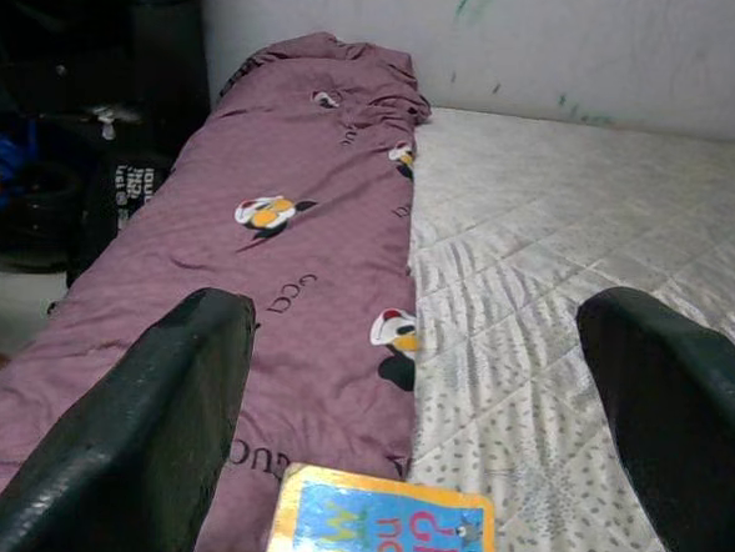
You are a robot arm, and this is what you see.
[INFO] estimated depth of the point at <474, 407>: 0.55 meters
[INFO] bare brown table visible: no
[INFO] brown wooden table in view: no
